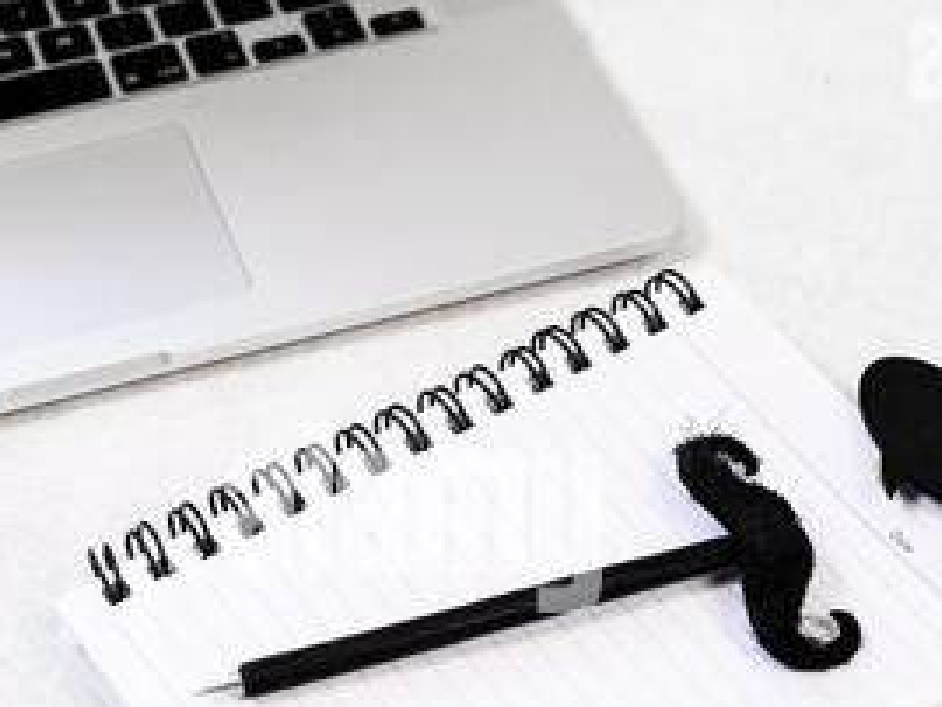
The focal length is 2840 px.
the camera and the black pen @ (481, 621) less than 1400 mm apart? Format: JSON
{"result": true}

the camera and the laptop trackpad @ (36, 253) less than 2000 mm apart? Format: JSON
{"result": true}

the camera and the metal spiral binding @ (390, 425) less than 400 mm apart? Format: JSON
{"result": false}

